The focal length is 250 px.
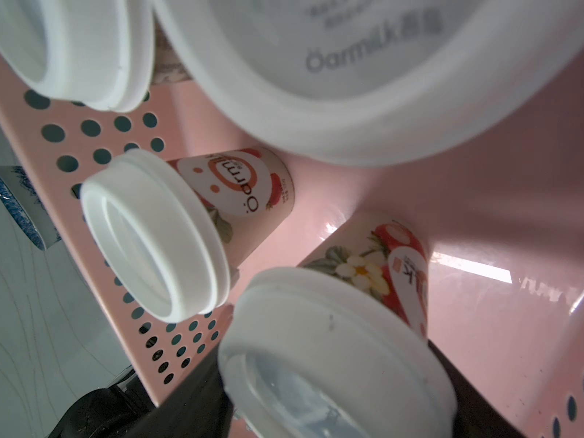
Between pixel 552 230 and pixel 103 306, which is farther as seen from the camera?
pixel 103 306

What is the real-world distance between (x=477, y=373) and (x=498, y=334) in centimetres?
3.0

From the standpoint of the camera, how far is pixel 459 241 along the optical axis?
0.347 feet

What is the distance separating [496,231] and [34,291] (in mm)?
731

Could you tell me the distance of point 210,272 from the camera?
99 millimetres

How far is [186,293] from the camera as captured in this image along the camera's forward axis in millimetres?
99

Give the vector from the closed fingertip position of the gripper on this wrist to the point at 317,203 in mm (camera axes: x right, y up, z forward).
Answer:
(5, 58, 51)

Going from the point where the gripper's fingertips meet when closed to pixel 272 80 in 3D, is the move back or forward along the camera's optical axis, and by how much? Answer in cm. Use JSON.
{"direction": "back", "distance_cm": 5.0}

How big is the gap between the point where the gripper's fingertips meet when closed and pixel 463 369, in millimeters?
97

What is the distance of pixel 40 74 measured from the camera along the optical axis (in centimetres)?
8.3

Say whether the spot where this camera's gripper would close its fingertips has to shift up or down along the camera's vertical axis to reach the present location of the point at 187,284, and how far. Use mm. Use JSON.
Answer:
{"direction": "up", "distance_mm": 26}

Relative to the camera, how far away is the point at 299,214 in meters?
0.16

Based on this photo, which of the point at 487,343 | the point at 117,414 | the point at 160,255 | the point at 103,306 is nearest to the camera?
the point at 160,255

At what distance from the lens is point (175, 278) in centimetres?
9.5

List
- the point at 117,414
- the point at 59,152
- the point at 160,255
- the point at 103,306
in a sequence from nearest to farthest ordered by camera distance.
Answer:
the point at 160,255, the point at 59,152, the point at 103,306, the point at 117,414

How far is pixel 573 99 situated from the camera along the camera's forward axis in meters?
0.07

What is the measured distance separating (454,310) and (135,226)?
147 mm

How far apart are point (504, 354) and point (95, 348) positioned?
2.702 ft

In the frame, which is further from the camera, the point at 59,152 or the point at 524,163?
the point at 59,152

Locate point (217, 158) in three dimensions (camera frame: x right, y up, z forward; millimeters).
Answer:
(-36, 29, 128)

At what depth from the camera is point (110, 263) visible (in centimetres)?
12.2

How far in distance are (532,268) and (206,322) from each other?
24.0cm

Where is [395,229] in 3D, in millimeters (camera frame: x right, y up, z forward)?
(47, -4, 106)

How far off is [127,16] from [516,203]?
13.8 centimetres

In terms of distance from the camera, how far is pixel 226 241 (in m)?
0.11

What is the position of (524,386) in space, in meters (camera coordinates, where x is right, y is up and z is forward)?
(0.117, -0.079, 0.112)

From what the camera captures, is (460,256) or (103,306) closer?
(460,256)
